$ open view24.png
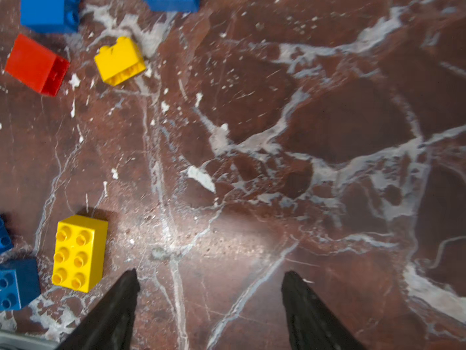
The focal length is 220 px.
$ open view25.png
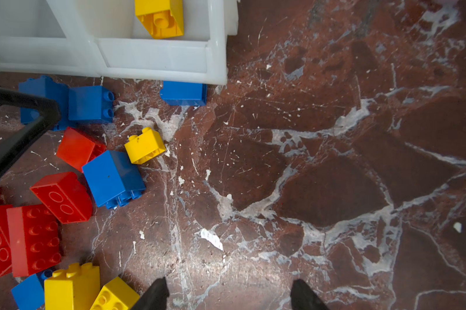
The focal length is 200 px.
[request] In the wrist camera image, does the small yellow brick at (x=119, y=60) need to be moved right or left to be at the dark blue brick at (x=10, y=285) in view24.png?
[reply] left
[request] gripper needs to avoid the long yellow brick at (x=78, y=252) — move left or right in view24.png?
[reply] right
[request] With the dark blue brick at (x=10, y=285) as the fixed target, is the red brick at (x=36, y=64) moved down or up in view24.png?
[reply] down
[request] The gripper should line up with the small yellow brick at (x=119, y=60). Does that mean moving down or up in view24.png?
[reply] up
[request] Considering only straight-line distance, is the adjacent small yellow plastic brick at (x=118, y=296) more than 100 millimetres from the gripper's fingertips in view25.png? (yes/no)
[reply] Yes
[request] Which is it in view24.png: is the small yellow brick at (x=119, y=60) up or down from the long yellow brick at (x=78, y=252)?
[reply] up
